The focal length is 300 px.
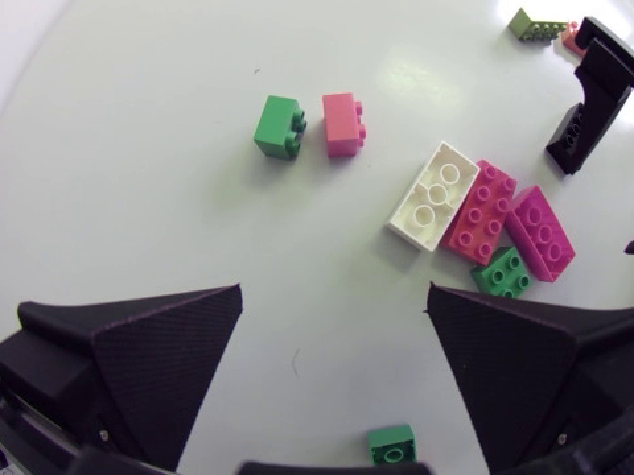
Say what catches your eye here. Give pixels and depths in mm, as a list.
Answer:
- small green brick [388,443]: 162 mm

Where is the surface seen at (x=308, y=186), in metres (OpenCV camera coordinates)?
(-0.006, -0.033, 0.196)

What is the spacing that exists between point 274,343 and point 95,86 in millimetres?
298

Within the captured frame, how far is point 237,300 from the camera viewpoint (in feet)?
0.365

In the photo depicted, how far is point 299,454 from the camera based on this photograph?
18.8cm

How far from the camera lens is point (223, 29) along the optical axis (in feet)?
0.677

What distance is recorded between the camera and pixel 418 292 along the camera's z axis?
0.188 metres

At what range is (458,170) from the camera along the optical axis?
170 millimetres

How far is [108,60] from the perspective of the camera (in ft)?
0.709

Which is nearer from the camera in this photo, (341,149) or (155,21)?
(341,149)

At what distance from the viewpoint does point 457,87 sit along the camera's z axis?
7.52 inches

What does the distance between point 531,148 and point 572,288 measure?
0.121 meters

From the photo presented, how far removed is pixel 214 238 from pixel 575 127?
292 millimetres

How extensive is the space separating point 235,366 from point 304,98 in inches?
7.74

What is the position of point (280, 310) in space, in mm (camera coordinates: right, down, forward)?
(-24, 48, 194)

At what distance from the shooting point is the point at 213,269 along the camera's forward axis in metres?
0.198
